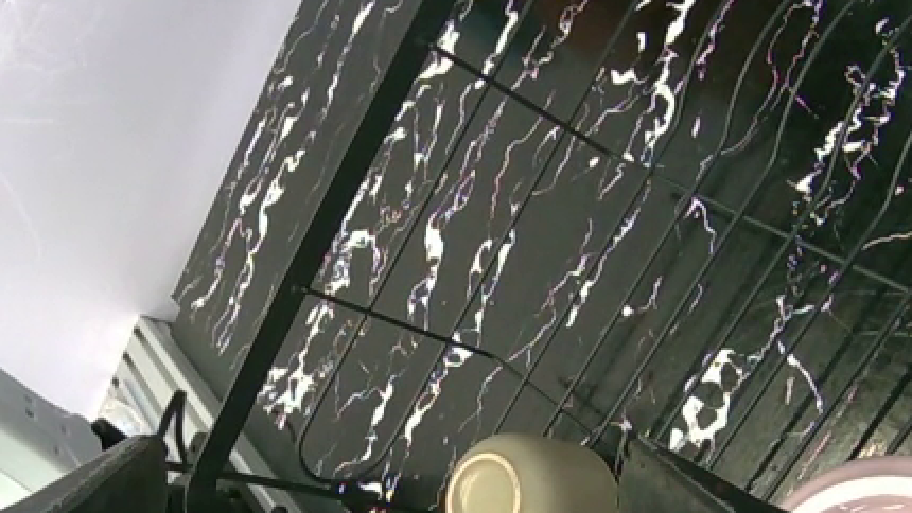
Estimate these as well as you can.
**Question:** How far would my fingertips travel in a straight line to get to the olive-grey cup? A rough figure will do. Spell it out.
**Answer:** Nineteen centimetres

